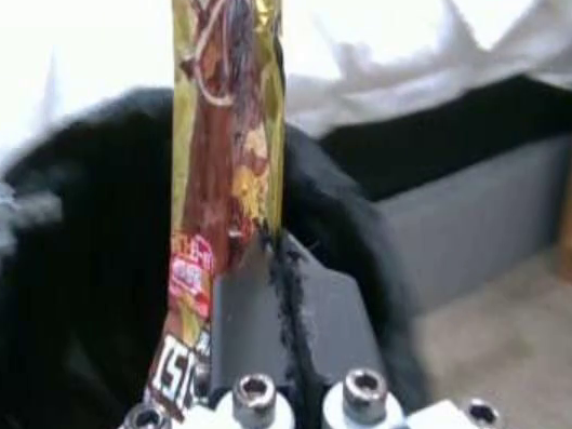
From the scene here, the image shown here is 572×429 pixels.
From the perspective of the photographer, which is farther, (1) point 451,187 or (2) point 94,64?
(1) point 451,187

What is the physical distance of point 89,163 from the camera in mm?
301

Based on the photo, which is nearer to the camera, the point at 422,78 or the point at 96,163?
the point at 96,163

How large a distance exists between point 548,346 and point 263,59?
0.959 meters

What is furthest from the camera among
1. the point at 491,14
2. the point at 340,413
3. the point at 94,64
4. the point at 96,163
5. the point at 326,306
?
the point at 491,14

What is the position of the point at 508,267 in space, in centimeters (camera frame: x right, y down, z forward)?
(43.8, 8.2, 109.8)

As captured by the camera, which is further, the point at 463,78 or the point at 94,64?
the point at 463,78

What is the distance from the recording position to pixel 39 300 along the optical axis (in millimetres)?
291

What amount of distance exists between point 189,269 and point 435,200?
0.878 meters

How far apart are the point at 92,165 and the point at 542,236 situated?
1.040 metres

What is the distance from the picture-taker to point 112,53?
1.953 ft

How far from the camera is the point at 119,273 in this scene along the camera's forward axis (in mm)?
320

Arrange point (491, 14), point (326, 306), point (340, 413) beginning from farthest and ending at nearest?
point (491, 14) > point (326, 306) > point (340, 413)

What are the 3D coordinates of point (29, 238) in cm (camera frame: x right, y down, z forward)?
(-14.2, 1.0, 27.9)

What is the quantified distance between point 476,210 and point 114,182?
0.839 meters

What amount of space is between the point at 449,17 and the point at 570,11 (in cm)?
19.8

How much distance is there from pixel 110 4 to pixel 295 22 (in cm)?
23.2

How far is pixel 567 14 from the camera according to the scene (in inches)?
33.44

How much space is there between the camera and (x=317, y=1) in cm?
70.0

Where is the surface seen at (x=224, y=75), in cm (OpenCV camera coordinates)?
(-1.6, -2.6, 13.3)

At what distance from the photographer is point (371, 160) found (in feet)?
2.942

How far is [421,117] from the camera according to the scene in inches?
36.38

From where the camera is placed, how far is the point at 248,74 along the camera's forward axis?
0.134 m
